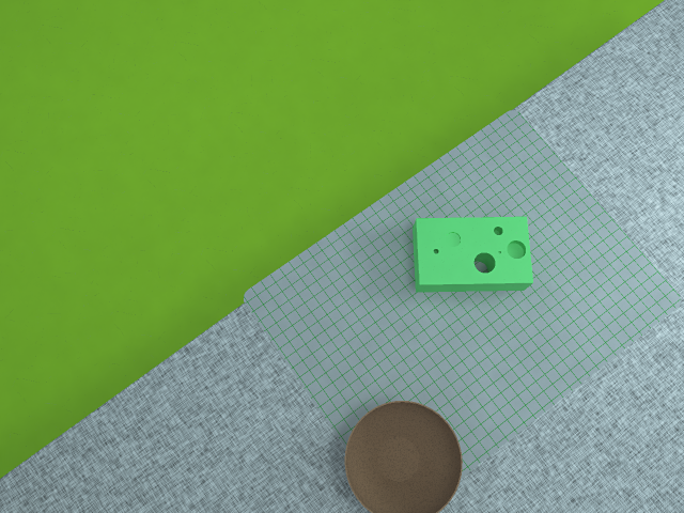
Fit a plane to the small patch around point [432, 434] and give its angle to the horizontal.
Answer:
51°
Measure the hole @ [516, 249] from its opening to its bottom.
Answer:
0.015 m
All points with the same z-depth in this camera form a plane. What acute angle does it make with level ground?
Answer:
16°
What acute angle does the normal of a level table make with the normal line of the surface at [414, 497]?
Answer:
47°
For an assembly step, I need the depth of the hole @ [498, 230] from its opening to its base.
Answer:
0.020 m
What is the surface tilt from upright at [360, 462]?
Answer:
42°
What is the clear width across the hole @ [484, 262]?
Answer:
0.034 m
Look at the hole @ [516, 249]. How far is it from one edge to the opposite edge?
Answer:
0.031 m
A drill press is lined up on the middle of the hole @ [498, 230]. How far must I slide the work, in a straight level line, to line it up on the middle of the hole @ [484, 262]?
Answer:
0.060 m
